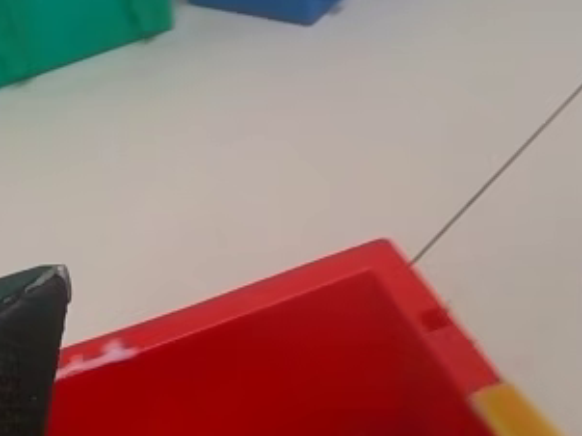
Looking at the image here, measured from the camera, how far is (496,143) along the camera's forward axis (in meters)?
0.392

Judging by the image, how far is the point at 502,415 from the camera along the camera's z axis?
169 mm

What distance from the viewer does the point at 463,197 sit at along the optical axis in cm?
36.1

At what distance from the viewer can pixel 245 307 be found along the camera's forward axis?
0.202 metres

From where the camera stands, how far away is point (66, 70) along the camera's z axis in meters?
0.502

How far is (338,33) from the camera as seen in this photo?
51.2 centimetres

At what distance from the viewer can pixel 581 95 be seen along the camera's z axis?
1.400 ft

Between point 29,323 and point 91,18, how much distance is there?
448 mm

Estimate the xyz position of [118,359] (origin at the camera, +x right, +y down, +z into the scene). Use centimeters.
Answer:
(-4.4, 3.6, 19.3)

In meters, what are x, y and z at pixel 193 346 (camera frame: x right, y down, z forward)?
(-0.026, 0.034, 0.201)

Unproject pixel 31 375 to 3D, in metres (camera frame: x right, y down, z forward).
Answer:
(-0.029, 0.018, 0.084)

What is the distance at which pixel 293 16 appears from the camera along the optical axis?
0.525 meters

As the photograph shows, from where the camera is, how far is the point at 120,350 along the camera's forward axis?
193mm

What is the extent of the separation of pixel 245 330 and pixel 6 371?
12.8 cm
